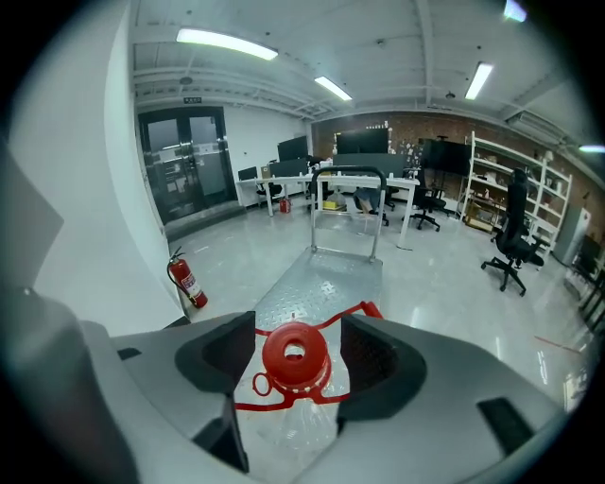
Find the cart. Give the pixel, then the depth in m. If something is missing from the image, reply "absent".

(325, 279), 0.90 m

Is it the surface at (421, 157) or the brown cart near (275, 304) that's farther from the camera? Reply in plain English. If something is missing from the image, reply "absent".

absent

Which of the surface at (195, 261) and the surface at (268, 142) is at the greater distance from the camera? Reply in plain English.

When the surface at (195, 261) and the surface at (268, 142) are compared by camera distance, the farther is the surface at (268, 142).

